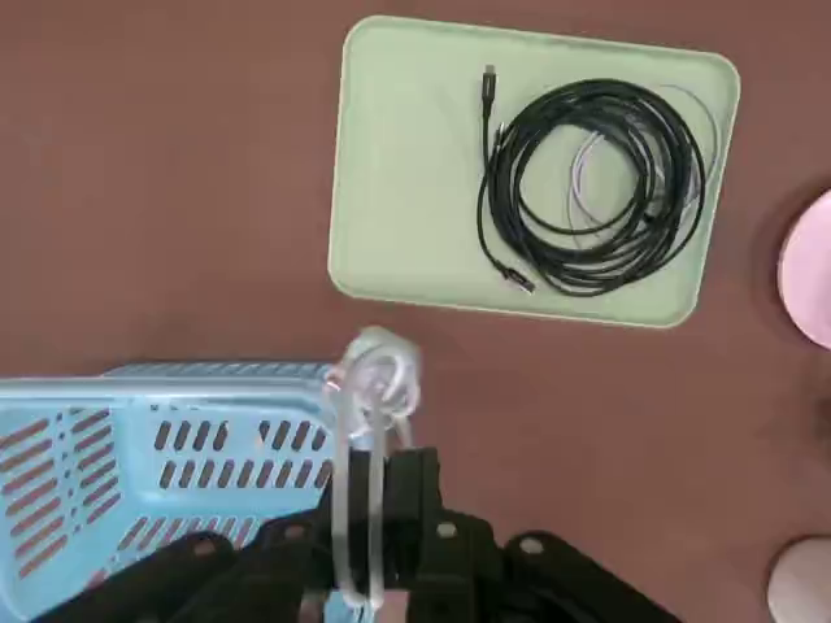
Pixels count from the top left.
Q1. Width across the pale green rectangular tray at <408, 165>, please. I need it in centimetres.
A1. 27 cm

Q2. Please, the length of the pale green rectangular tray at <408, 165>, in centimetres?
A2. 38 cm

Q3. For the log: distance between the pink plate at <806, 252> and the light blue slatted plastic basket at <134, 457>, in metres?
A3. 0.74 m

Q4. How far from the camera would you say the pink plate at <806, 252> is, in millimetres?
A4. 505 mm

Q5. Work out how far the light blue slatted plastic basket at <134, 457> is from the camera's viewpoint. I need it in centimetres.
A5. 55 cm

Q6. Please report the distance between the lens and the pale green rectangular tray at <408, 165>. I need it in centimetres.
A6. 49 cm

